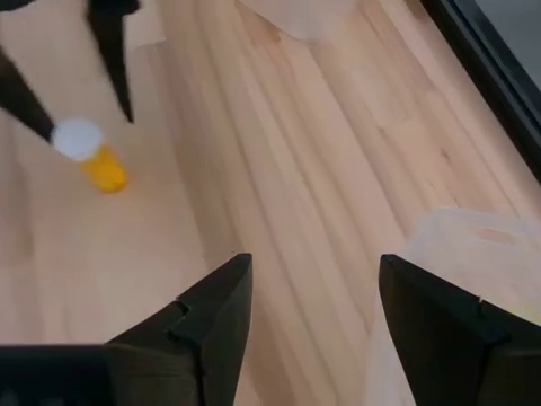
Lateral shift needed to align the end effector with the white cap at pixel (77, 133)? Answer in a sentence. The left-right offset of the white cap at pixel (77, 133) with respect to the end effector is 13.9 centimetres left.
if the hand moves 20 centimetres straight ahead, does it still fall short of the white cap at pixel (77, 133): no
